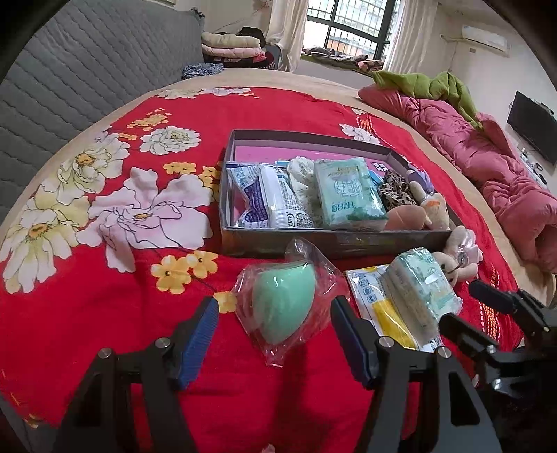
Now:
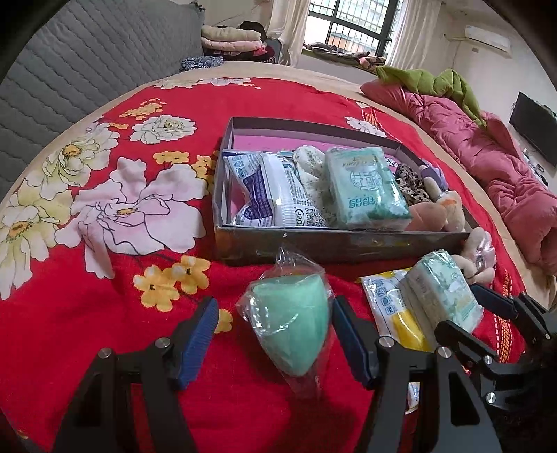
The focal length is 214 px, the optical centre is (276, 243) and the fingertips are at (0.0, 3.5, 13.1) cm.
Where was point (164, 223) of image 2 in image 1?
[177, 226]
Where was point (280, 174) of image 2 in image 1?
[275, 184]
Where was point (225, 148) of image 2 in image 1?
[228, 160]
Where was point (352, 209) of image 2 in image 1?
[334, 213]
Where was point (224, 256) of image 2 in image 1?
[229, 252]
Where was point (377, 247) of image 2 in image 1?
[362, 245]
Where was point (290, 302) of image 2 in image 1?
[286, 292]
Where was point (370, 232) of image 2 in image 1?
[353, 232]
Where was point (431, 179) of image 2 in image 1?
[416, 183]
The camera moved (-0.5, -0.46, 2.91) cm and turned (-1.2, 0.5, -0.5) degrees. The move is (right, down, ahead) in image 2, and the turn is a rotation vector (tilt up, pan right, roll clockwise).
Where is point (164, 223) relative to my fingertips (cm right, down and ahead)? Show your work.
Same point in image 1: (177, 226)
Lens distortion: too large to triangulate
Depth by eye ≈ 14.0 cm
Right of the camera ≈ -8.1 cm
Down from the camera ≈ -1.5 cm
Offset = (right, down, depth) − fingertips = (-8.1, -1.5, 14.0) − (0.0, 3.5, 13.1) = (-8.1, -5.0, 0.9) cm
Between the fingers? no
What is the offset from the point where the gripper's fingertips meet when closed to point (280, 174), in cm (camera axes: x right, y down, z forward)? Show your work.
Same point in image 1: (275, 184)
Lens distortion: small
Corrected for the turn = (275, 184) rotated by (1.2, -0.5, 0.5) degrees = (274, 179)
Parallax in x = 274 − 280 = -6 px, too small to triangulate
Depth by eye ≈ 14.9 cm
Right of the camera ≈ 0.3 cm
Down from the camera ≈ -5.0 cm
Offset = (right, down, depth) − fingertips = (0.3, -5.0, 14.9) − (0.0, 3.5, 13.1) = (0.3, -8.5, 1.8) cm
Between the fingers? no
